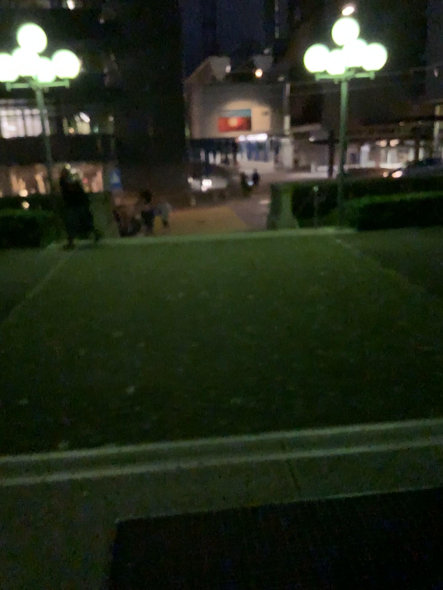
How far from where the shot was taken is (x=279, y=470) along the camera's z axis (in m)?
2.38

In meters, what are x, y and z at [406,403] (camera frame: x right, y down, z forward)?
(1.36, 0.84, 3.66)

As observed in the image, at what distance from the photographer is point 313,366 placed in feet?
14.5

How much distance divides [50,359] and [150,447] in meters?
2.40

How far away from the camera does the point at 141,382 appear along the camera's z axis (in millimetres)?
4254

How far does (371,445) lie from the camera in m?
2.57

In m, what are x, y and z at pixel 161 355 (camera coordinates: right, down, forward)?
(-0.56, 0.64, 4.78)

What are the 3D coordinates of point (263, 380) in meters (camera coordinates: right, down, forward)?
(0.36, 0.77, 4.20)

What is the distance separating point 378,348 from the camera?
15.5ft

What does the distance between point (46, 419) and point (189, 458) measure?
1.63 meters

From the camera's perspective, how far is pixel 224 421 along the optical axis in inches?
141

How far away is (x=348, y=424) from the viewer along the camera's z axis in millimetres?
3410

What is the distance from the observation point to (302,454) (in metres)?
2.51

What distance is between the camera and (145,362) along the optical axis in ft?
15.2
